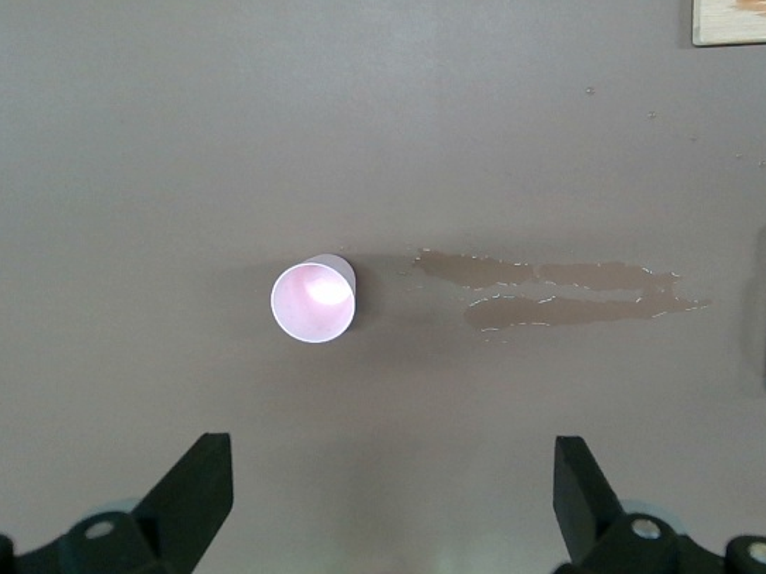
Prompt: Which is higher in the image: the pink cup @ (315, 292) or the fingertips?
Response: the pink cup @ (315, 292)

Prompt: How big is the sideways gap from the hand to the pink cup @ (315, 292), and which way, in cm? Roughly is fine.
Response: 11 cm left

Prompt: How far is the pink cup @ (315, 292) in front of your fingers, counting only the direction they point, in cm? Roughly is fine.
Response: 41 cm

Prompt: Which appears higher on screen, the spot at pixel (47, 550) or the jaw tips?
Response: the jaw tips

